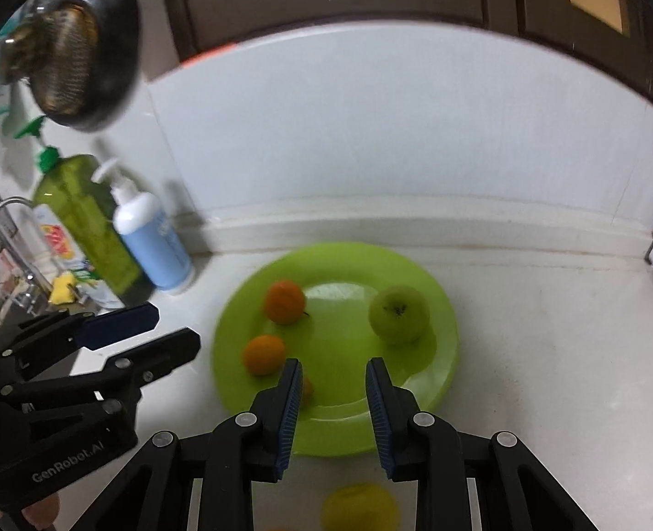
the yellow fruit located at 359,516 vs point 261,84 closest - the yellow fruit located at 359,516
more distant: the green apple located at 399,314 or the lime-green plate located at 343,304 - the lime-green plate
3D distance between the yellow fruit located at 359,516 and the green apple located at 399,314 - 14.5 cm
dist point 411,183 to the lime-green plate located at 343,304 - 14.9 cm
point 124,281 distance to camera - 29.4 cm
